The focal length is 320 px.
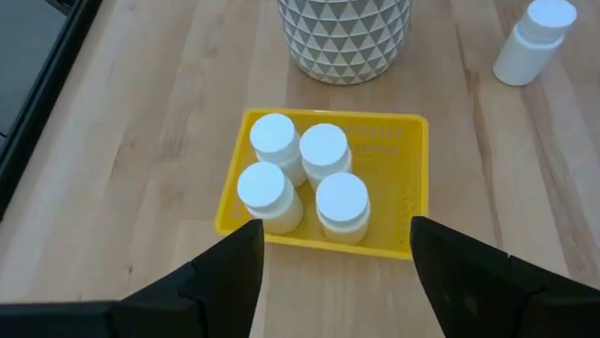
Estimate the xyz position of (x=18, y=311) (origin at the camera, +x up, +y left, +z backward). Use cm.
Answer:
(-1.6, 3.1, -3.6)

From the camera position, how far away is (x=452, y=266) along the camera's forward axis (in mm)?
79

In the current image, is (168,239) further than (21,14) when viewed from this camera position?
No

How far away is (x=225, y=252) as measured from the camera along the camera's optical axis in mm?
79

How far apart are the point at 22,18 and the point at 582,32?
2801 millimetres

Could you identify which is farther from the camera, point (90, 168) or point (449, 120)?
point (90, 168)

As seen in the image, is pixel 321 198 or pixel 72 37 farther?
pixel 72 37

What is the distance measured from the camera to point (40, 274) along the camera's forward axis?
306 mm

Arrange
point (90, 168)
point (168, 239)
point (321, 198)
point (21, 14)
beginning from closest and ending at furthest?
point (321, 198)
point (168, 239)
point (90, 168)
point (21, 14)

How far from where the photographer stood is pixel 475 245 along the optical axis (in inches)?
3.13

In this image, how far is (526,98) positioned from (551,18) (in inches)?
2.88

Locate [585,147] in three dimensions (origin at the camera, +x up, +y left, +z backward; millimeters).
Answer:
(19, -250, -274)

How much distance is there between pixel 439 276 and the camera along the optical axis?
8.6cm

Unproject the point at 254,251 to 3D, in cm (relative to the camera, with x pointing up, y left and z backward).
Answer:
(-2.3, 1.3, -9.1)

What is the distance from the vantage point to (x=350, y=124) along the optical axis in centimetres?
27.0

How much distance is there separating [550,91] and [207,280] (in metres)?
0.365

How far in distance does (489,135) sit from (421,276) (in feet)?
0.815

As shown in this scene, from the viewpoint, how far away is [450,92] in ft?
1.050

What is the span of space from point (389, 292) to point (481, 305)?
0.195 meters

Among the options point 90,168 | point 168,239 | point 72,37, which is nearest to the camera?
point 168,239

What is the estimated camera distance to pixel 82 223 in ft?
1.060

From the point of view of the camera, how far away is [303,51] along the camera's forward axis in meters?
0.313

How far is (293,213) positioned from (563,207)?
0.220 metres
